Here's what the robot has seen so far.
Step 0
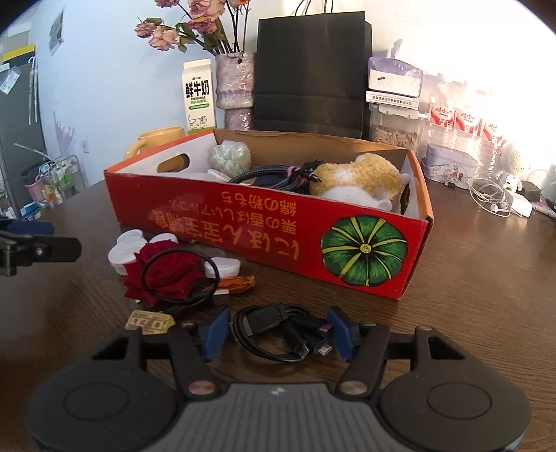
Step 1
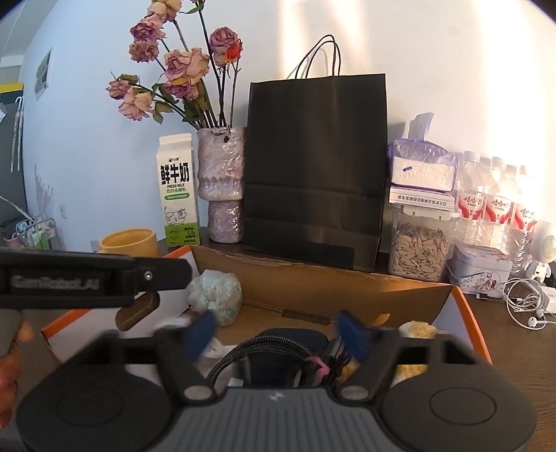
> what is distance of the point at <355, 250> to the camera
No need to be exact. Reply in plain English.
Looking through the camera, the point at <355, 250> is about 431 mm away.
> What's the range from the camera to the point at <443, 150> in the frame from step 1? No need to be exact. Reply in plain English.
The distance between the lens and the point at <443, 150> in the frame from step 1 is 320 mm.
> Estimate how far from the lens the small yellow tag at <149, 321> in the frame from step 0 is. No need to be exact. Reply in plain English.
The distance from the camera to the small yellow tag at <149, 321> in the frame from step 0 is 150 mm.
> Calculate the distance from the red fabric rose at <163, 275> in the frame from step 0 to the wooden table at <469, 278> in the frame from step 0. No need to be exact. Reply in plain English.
As the crow flies, the red fabric rose at <163, 275> in the frame from step 0 to the wooden table at <469, 278> in the frame from step 0 is 264 mm.
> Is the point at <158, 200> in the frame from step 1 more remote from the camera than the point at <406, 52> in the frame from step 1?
yes
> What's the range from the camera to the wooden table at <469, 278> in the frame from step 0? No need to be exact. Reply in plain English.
Seen from the camera, the wooden table at <469, 278> in the frame from step 0 lies at a depth of 198 mm.
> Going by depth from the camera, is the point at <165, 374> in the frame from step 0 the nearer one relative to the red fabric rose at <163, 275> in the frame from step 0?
yes
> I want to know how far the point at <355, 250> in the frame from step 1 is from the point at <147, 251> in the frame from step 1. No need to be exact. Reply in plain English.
Measured point to point, the point at <355, 250> in the frame from step 1 and the point at <147, 251> in the frame from step 1 are 329 mm apart.
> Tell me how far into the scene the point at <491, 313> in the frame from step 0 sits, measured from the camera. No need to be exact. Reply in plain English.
The point at <491, 313> in the frame from step 0 sits 161 mm from the camera.
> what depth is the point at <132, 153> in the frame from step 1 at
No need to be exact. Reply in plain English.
The point at <132, 153> in the frame from step 1 is at a depth of 786 mm.
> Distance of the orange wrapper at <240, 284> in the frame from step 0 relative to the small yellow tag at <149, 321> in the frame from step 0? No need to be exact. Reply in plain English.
Measured point to point, the small yellow tag at <149, 321> in the frame from step 0 and the orange wrapper at <240, 284> in the frame from step 0 are 70 mm apart.
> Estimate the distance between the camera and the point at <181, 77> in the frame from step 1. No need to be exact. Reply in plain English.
The camera sees the point at <181, 77> in the frame from step 1 at a depth of 390 mm.
